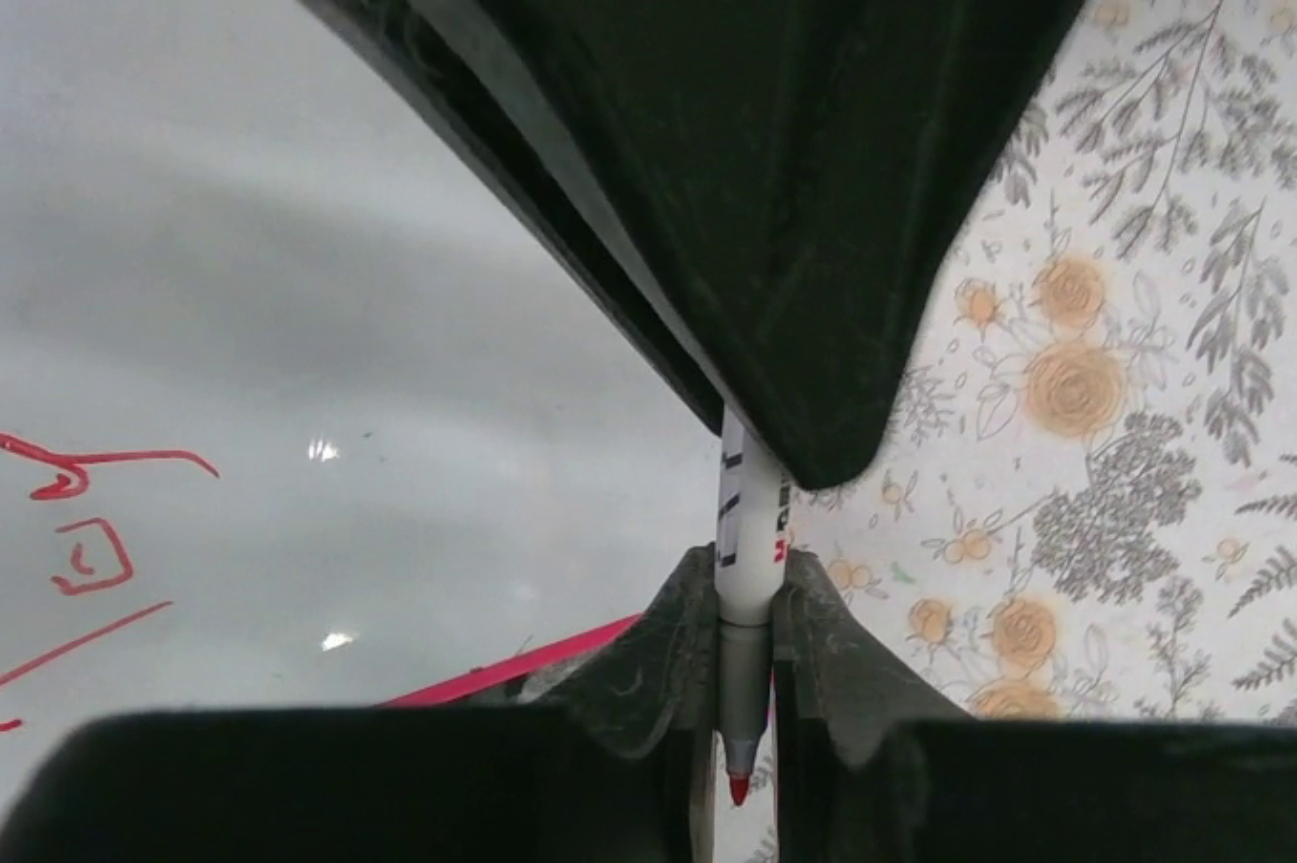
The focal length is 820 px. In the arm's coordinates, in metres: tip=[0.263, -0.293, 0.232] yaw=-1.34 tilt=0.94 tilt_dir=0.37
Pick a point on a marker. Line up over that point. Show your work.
Marker: at (751, 524)
Spot straight below the gripper: (852, 534)
Offset right in the picture ~ 0.007 m (measured parallel to the ground, though from here the point appears left of the landing spot)
Offset up in the picture ~ 0.009 m
Picture right, in the arm's axes = (cos(yaw), sin(yaw)) = (cos(-1.34), sin(-1.34)) = (0.229, -0.973)
Picture up, in the arm's axes = (-sin(yaw), cos(yaw)) = (0.973, 0.229)
Move = offset right * picture right + offset up * picture up = 0.007 * (0.229, -0.973) + 0.009 * (0.973, 0.229) = (0.010, -0.005) m
Target = tip + move = (0.263, -0.293) + (0.010, -0.005) = (0.273, -0.298) m
Distance to move = sqrt(0.010**2 + (-0.005)**2) = 0.011 m
Lined up before the move (within 0.02 m)? 0.011 < 0.02, so yes
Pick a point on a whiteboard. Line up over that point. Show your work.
Whiteboard: at (335, 468)
Spot straight below the gripper: (852, 534)
Offset right in the picture ~ -0.142 m
Offset up in the picture ~ 0.022 m
Picture right, in the arm's axes = (cos(yaw), sin(yaw)) = (cos(-1.34), sin(-1.34)) = (0.229, -0.973)
Picture up, in the arm's axes = (-sin(yaw), cos(yaw)) = (0.973, 0.229)
Move = offset right * picture right + offset up * picture up = -0.142 * (0.229, -0.973) + 0.022 * (0.973, 0.229) = (-0.011, 0.143) m
Target = tip + move = (0.263, -0.293) + (-0.011, 0.143) = (0.252, -0.150) m
Distance to move = sqrt((-0.011)**2 + 0.143**2) = 0.143 m
Lined up before the move (within 0.02 m)? 0.143 >= 0.02, so no
